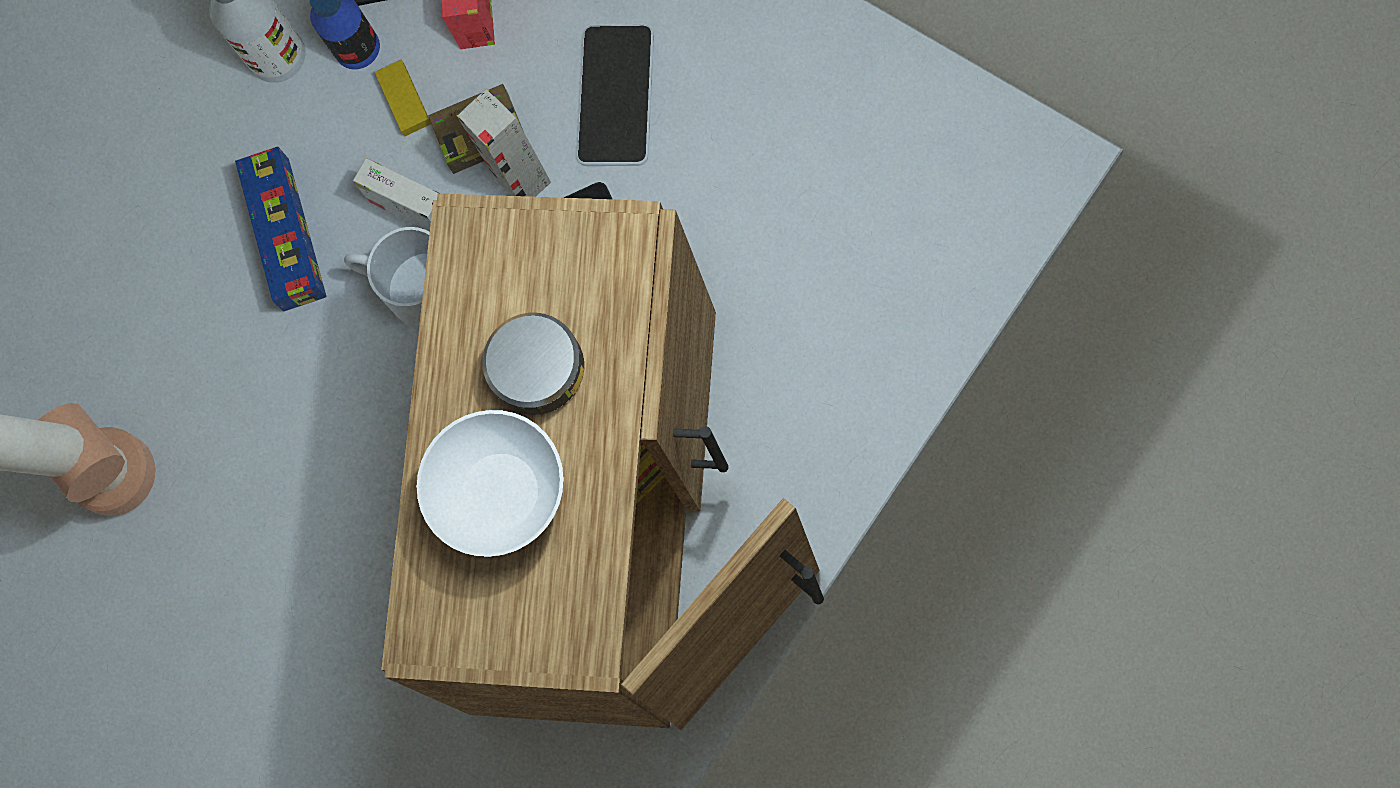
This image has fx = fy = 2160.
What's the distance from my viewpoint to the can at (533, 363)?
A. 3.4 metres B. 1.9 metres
B
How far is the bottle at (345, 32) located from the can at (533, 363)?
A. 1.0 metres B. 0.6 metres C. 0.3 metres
B
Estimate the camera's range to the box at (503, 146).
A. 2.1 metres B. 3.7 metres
A
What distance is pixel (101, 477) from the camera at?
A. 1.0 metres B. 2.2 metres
B
